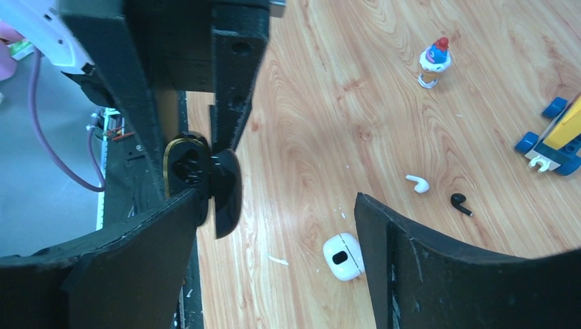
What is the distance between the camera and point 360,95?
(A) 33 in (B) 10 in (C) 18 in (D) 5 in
(C)
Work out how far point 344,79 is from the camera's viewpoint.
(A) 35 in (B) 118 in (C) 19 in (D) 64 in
(C)
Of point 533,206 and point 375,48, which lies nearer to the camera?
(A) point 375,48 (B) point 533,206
(B)
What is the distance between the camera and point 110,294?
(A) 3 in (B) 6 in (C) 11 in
(A)
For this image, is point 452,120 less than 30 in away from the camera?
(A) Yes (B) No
(A)
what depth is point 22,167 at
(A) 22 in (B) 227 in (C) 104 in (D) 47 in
(A)
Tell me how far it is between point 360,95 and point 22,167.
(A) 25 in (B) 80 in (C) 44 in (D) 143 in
(A)
